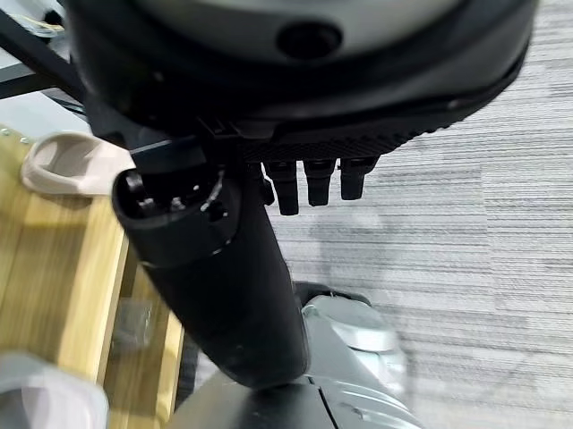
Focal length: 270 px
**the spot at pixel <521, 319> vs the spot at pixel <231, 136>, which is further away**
the spot at pixel <521, 319>

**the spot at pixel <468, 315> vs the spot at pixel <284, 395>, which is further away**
the spot at pixel <468, 315>

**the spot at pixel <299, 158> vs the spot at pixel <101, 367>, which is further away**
the spot at pixel <101, 367>

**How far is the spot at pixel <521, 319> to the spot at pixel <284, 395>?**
57.2 cm

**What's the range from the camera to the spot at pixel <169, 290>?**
6.6 cm

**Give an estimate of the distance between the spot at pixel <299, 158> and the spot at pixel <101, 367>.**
43.7 cm

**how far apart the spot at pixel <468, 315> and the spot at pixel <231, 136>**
59.3 cm

